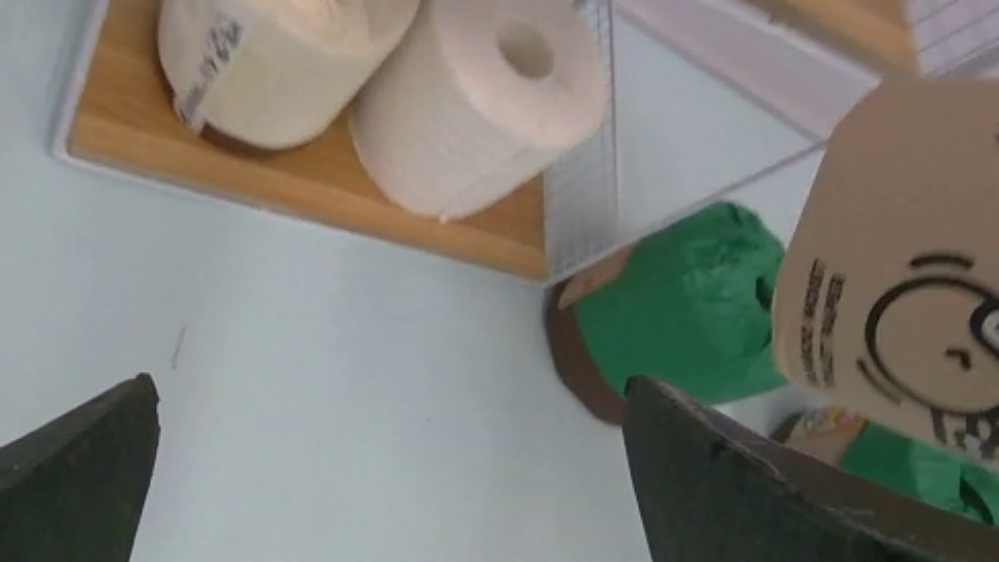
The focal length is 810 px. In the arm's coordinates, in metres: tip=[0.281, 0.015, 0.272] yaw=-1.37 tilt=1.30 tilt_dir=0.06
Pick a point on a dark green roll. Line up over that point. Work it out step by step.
Dark green roll: pixel (684, 322)
Going straight down, the gripper lands at: (133, 521)
Offset right in the picture: about 0.257 m
Offset up in the picture: about 0.106 m
Picture right, in the arm's axes = (cos(yaw), sin(yaw)) = (cos(-1.37), sin(-1.37)) = (0.199, -0.980)
Picture up, in the arm's axes = (-sin(yaw), cos(yaw)) = (0.980, 0.199)
Move = offset right * picture right + offset up * picture up = 0.257 * (0.199, -0.980) + 0.106 * (0.980, 0.199) = (0.155, -0.231) m
New position = tip + move = (0.281, 0.015) + (0.155, -0.231) = (0.436, -0.216) m
Length of the move = sqrt(0.155^2 + (-0.231)^2) = 0.278 m
Lined up before the move (within 0.02 m)? 0.278 >= 0.02, so no
